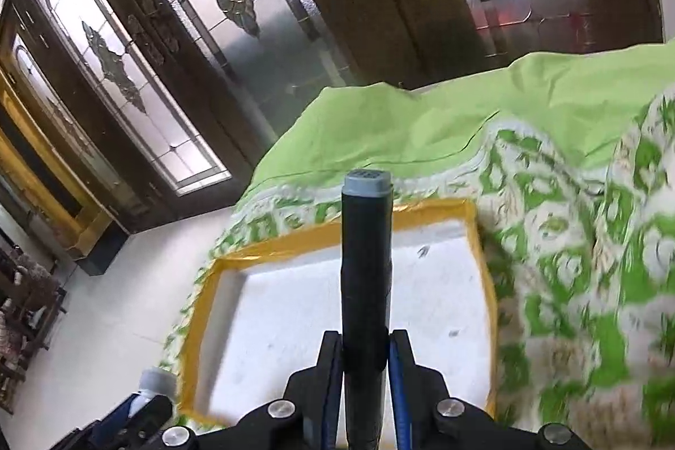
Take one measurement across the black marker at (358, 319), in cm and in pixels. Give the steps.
True size: about 1.4 cm
Endpoints: (342, 319), (389, 320)
Apparent size = sqrt((389 - 342)^2 + (320 - 319)^2) = 47 px
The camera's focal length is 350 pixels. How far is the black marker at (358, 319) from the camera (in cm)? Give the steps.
Distance from the camera = focal length * true size / apparent size = 350 * 1.4 / 47 = 10.4 cm
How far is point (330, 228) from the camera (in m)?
0.325
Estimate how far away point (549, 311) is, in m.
0.229
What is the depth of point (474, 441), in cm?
6.2
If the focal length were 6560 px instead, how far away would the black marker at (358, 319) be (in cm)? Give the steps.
Distance from the camera = focal length * true size / apparent size = 6560 * 1.4 / 47 = 195.4 cm
